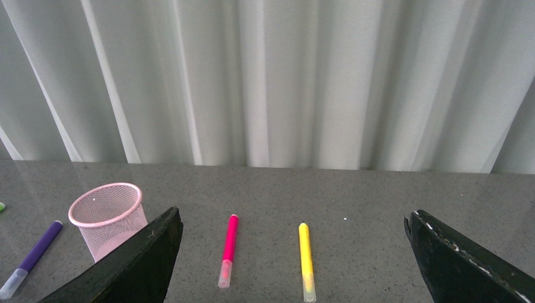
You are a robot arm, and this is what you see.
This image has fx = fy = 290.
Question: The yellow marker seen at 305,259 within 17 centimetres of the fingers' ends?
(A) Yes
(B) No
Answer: B

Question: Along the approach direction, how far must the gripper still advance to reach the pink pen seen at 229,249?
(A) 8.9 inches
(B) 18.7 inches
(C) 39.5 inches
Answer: A

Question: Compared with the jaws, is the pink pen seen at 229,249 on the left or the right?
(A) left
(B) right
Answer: A

